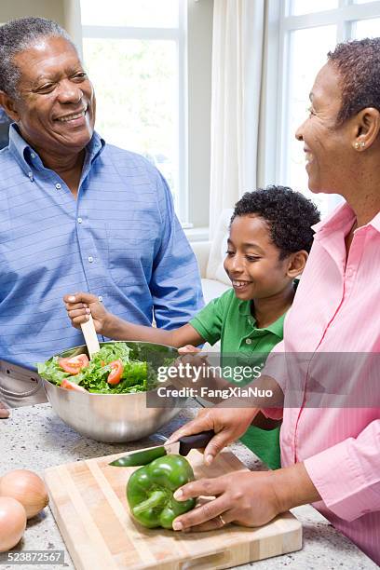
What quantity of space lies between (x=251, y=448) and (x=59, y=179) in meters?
0.80

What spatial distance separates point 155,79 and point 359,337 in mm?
4602

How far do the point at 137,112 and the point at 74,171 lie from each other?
12.3ft

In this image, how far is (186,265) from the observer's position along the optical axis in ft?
5.85

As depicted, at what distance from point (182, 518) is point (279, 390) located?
0.38 m

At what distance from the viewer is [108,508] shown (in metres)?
1.00

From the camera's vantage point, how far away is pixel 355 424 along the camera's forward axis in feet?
3.36

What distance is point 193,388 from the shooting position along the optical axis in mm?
1359

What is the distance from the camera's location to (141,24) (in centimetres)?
507

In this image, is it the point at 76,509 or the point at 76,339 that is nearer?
the point at 76,509

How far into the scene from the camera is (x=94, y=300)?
1.49 meters

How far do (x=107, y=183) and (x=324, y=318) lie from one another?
2.70 ft

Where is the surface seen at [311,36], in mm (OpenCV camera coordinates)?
(841, -1718, 4547)

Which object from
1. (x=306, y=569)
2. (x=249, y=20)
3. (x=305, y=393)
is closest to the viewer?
(x=306, y=569)

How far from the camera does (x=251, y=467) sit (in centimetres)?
120

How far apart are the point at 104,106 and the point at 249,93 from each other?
3.79 feet

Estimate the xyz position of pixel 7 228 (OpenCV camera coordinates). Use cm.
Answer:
(-44, -14, 159)

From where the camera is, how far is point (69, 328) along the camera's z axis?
1614 mm

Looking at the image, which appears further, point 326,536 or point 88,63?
point 88,63

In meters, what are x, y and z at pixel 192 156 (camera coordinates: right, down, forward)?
(0.02, -1.07, 5.43)

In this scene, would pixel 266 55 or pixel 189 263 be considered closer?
pixel 189 263

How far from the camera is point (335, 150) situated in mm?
983

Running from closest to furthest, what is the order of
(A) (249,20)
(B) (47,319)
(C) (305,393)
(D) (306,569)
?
(D) (306,569), (C) (305,393), (B) (47,319), (A) (249,20)
